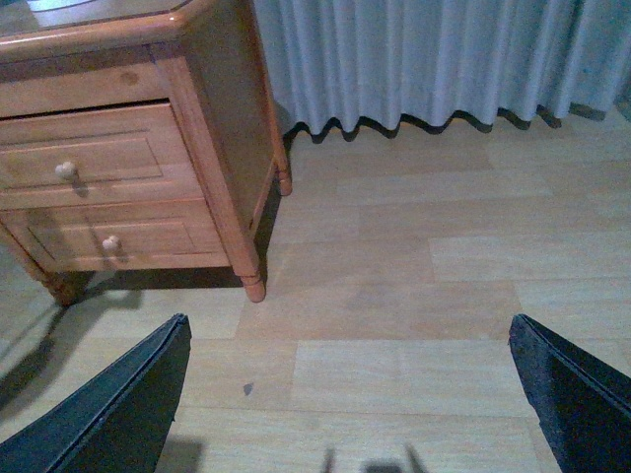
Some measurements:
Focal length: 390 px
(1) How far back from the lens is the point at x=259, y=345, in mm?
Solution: roughly 703 millimeters
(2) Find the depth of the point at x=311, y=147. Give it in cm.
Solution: roughly 124.0 centimeters
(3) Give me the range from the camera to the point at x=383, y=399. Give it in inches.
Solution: roughly 23.5 inches
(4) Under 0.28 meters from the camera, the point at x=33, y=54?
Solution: no
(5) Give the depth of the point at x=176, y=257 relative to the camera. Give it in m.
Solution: roughly 0.666 meters
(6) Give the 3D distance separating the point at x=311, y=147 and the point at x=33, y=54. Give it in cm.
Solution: roughly 87.1 centimeters
